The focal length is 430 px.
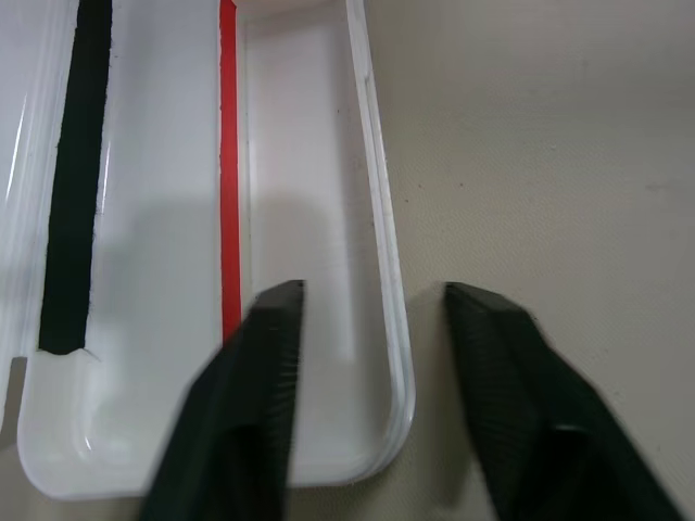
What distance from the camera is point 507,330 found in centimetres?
8.1

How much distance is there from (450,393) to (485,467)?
0.053ft

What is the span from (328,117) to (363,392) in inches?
3.01

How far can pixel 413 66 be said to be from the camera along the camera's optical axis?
0.124 meters

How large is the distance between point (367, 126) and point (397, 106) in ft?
0.034

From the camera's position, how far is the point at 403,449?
0.092 meters

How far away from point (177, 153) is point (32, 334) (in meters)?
0.062

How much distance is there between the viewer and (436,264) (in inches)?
4.18

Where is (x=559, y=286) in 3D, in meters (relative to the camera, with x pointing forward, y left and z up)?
(0.099, -0.050, -0.006)

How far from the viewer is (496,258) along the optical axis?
104mm

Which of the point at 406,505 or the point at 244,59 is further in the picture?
the point at 244,59

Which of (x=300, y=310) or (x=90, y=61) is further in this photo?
(x=90, y=61)

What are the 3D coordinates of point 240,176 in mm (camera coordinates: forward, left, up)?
(122, 30, 24)

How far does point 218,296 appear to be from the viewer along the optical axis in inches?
4.69

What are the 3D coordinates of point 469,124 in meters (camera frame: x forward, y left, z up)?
(0.116, -0.034, 0.037)

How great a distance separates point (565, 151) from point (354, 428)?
8.6cm

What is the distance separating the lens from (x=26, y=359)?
0.108 meters

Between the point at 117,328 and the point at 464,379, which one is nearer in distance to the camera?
the point at 464,379

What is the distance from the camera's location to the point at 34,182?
11.8 cm

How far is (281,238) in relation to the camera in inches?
4.54

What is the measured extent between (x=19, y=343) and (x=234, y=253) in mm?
57
